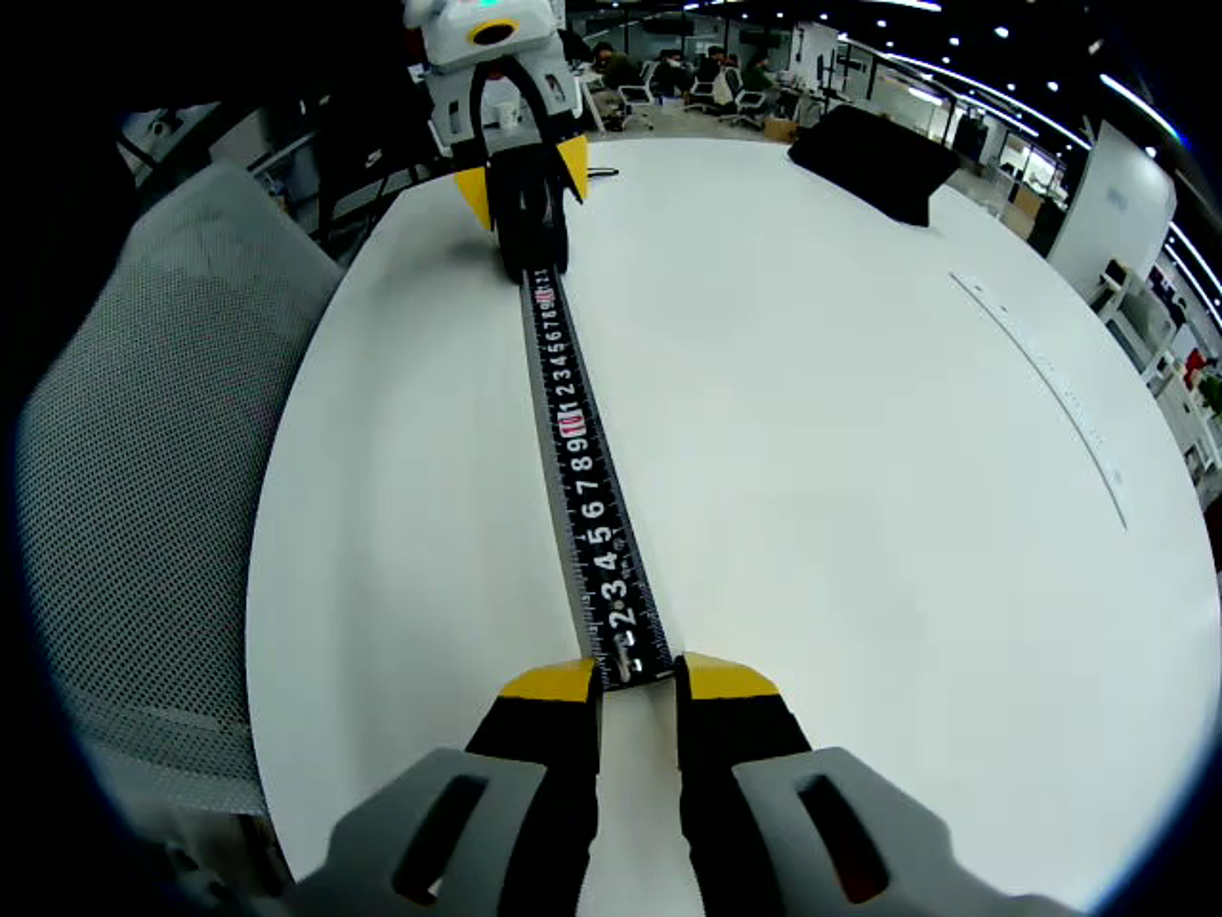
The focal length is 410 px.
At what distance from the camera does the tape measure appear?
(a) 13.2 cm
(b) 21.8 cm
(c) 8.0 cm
a
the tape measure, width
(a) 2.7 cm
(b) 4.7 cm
a
